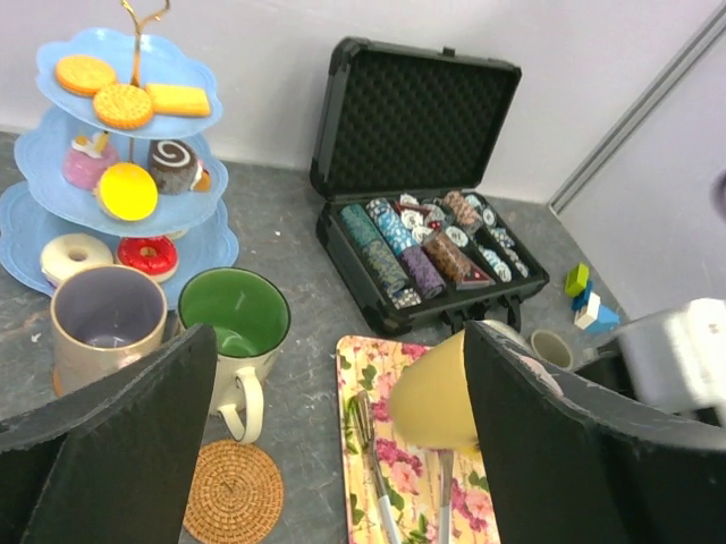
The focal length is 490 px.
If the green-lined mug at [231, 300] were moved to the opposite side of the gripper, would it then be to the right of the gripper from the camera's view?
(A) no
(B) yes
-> (B) yes
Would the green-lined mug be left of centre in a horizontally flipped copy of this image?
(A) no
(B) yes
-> (A) no
